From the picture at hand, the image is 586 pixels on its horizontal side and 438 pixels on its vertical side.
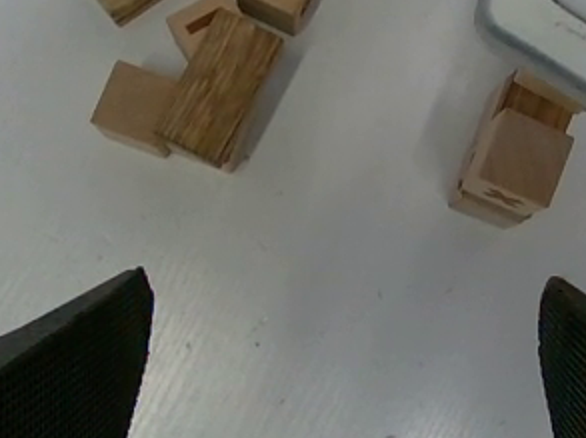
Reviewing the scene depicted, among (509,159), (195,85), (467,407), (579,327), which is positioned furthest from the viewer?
(467,407)

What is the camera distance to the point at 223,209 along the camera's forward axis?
0.363 metres

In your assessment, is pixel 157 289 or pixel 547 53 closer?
pixel 547 53

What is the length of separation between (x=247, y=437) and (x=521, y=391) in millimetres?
126

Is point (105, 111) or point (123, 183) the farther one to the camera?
point (123, 183)

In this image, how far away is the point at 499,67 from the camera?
1.216 ft

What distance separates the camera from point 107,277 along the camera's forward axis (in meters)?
0.359

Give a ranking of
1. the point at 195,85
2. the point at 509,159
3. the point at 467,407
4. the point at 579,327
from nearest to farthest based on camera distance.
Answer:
the point at 579,327 → the point at 509,159 → the point at 195,85 → the point at 467,407

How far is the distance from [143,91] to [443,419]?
196 mm

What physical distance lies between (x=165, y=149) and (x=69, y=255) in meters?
0.065

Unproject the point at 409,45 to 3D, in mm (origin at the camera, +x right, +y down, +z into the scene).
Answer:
(56, -84, 371)

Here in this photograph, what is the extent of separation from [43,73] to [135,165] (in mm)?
60

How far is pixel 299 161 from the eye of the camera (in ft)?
1.198

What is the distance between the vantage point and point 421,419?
353mm

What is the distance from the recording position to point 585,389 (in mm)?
113

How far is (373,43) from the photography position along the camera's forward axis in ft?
1.218

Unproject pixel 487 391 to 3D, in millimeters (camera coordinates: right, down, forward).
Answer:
(89, 79, 355)

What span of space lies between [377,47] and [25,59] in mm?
163

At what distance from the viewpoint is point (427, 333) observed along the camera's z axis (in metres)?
0.357

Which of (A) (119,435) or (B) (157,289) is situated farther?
(B) (157,289)

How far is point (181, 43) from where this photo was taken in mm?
340

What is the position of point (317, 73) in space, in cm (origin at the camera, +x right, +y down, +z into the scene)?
(1.2, -6.9, 37.0)

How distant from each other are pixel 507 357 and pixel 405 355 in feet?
0.157
